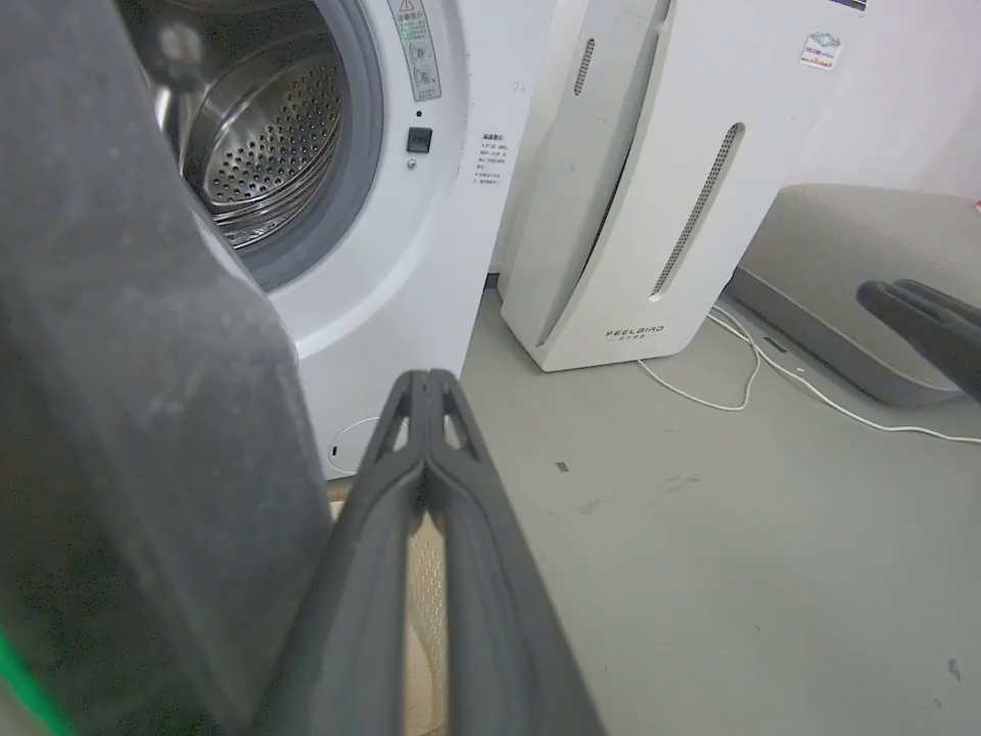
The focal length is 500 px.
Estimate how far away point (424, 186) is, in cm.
48.1
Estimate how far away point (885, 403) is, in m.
1.110
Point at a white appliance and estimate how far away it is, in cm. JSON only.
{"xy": [702, 78], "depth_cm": 64.5}
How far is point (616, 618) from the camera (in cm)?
63.0
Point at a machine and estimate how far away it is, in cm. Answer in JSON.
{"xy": [362, 243], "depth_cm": 50.0}
